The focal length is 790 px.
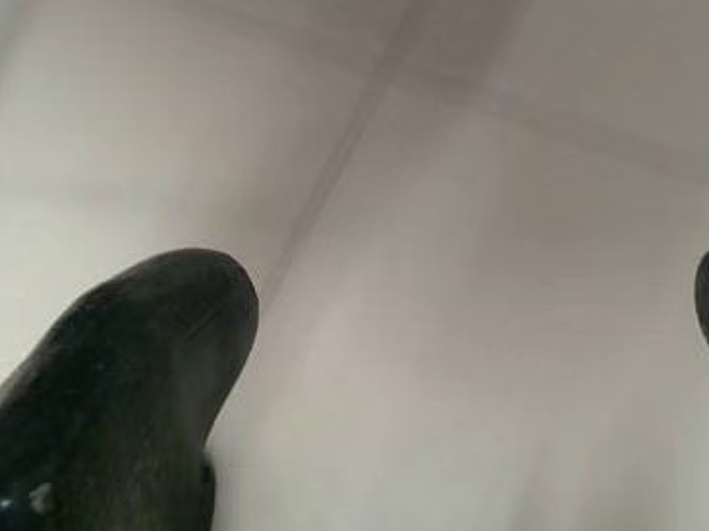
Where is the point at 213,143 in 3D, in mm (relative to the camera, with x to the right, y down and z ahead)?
(-148, -130, 827)

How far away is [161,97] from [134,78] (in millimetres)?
41

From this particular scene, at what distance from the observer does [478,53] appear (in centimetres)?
82.8

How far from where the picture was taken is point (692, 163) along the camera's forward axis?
78.1 cm

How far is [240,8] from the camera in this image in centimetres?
87.0

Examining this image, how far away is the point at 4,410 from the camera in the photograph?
0.065 m

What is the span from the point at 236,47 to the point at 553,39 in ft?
1.151

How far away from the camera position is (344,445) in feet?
2.181

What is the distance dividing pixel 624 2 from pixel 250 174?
0.454 m

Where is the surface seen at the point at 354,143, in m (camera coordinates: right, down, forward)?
(0.000, -0.129, 0.812)

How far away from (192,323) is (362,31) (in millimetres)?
806

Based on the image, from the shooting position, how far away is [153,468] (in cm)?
7.5

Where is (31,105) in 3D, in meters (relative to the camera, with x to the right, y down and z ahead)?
(-0.348, -0.175, 0.854)

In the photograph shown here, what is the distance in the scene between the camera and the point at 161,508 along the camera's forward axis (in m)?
0.078

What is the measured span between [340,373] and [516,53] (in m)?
0.399

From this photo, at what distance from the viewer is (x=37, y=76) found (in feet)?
2.854

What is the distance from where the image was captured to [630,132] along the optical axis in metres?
0.796

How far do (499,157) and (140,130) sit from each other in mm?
382
